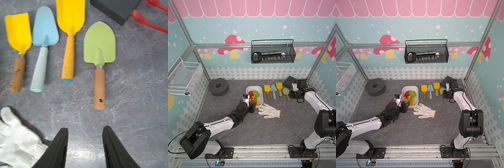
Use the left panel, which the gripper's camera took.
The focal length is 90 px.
What's the approach distance from the fingertips to the wooden handle located at (99, 86) (metres)?
The wooden handle located at (99, 86): 0.108 m.
How much reach is still needed along the approach axis to get level with the blue-capped handle located at (68, 60) (metres)?
Approximately 0.145 m.
Estimate the left/right move needed to align the gripper with the pale blue trowel located at (45, 27). In metres, please.
From here, 0.106 m left.
Is the gripper going to be short of the pale blue trowel located at (45, 27) even after moving 0.099 m in the direction it points?
yep
image from the wrist: is it up or down to get on the blue-capped handle located at (68, 60)
Should be up.
Which way should I jog the tool to line it up with the wooden handle located at (99, 86), left or right?
Right!
